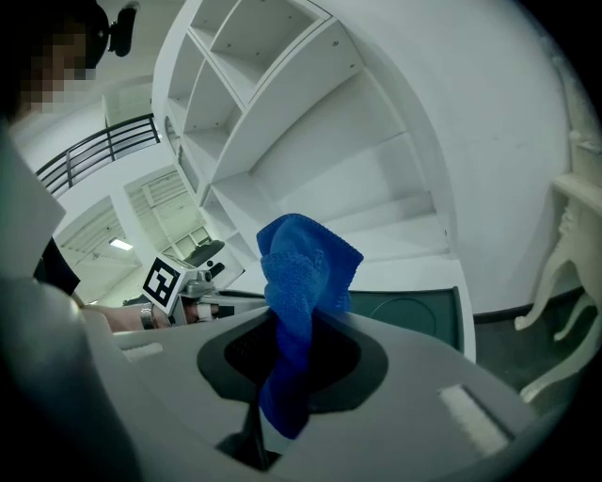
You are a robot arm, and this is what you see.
In the real scene, the cloth located at (302,274) and the box located at (418,316) are separated by 16.3cm, point to point.
Comparing the point at (271,283) with the point at (384,231), the nearer to the camera is the point at (271,283).
In the comparison between the box located at (418,316) and the cloth located at (302,274), the closer to the camera is the cloth.
The distance from the camera to the point at (336,128) is 41.5cm.
The point at (381,280) lies at roughly 29.5cm from the camera.
